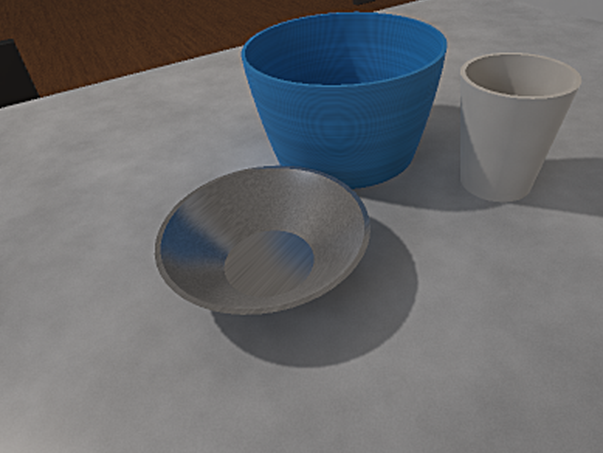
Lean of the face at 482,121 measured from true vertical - 7 degrees
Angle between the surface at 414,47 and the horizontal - 83 degrees
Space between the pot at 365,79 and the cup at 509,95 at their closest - 13 millimetres
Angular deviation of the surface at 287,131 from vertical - 10 degrees
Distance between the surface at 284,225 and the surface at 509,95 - 156 millimetres
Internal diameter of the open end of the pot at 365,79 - 140 millimetres
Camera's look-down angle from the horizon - 42 degrees
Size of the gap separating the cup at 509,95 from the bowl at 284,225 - 85 millimetres
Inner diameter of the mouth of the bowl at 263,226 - 115 millimetres
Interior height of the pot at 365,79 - 86 millimetres
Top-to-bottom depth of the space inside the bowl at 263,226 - 29 millimetres
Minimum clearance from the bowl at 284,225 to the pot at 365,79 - 14 millimetres
